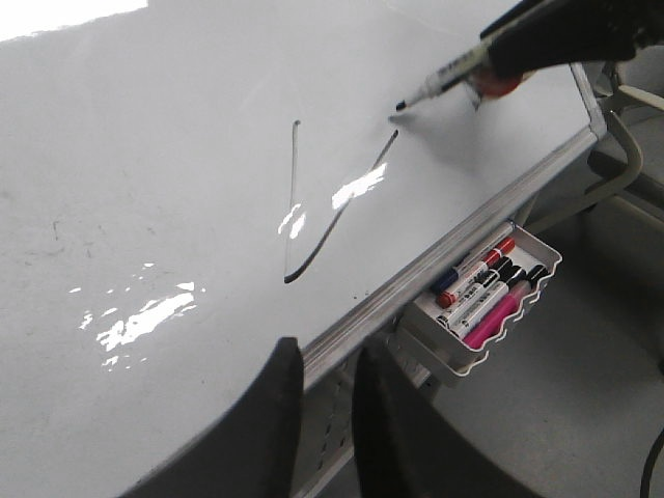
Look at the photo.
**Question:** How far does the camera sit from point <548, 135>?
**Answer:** 18.0 in

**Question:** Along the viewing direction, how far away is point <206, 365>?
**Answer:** 9.4 in

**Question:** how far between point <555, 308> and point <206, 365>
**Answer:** 58.8 in

